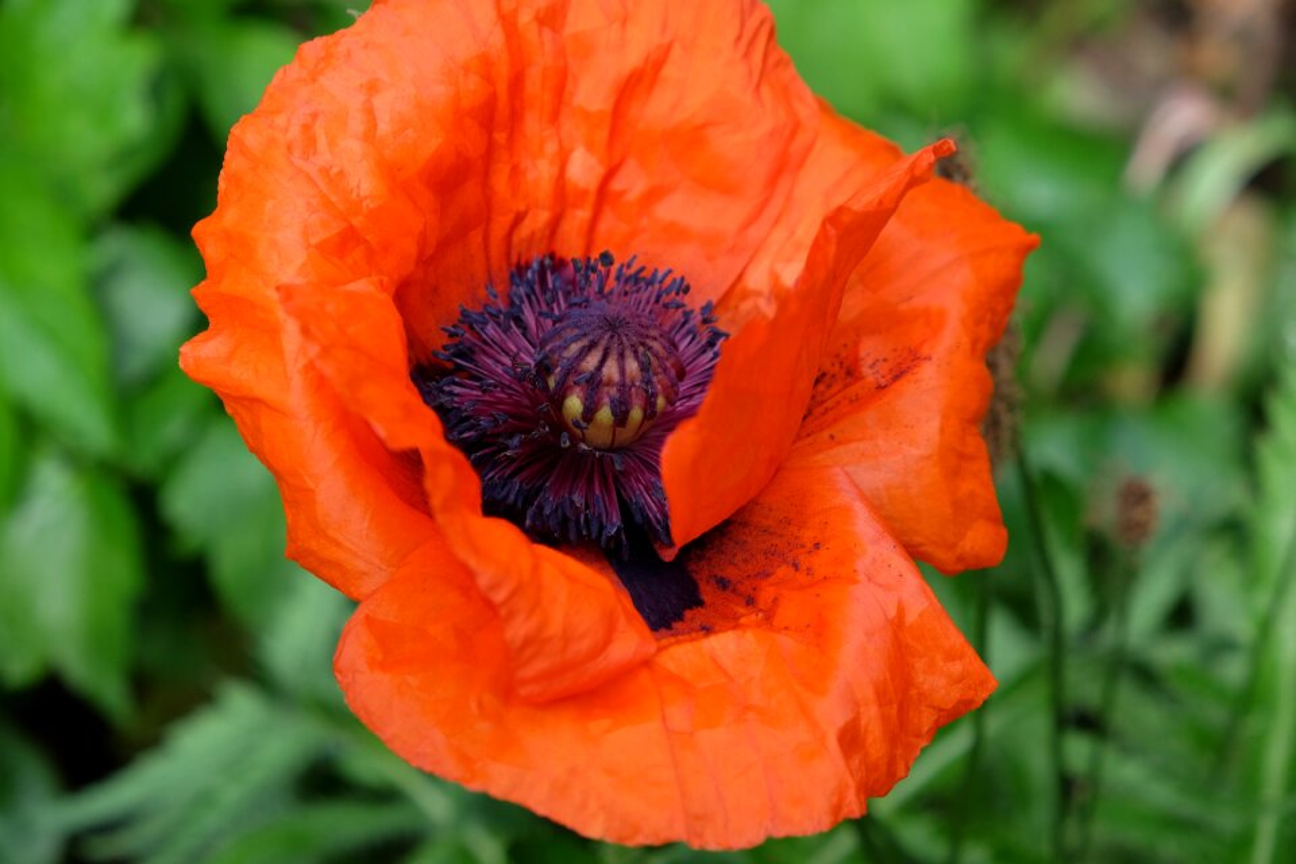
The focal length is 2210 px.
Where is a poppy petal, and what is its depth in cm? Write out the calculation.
Pixel: (697, 695)
Edges: (362, 717), (972, 658)
Span in the image = √((972 - 362)² + (717 - 658)²) = 613 px
Real span ≈ 7.8 cm
Distance = focal length · real span / span in the image = 2210 · 7.8 / 613 = 28.1 cm
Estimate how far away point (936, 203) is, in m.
0.323
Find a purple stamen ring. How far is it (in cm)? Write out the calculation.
Pixel: (575, 393)
Edges: (524, 528), (632, 258)
Span in the image = √((632 - 524)² + (528 - 258)²) = 291 px
Real span ≈ 4.3 cm
Distance = focal length · real span / span in the image = 2210 · 4.3 / 291 = 32.7 cm
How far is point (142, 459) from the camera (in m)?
0.468
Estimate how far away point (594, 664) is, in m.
0.280
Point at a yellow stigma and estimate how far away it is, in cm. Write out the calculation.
Pixel: (610, 375)
Edges: (604, 308), (617, 448)
Span in the image = √((617 - 604)² + (448 - 308)²) = 141 px
Real span ≈ 2.0 cm
Distance = focal length · real span / span in the image = 2210 · 2.0 / 141 = 31.3 cm
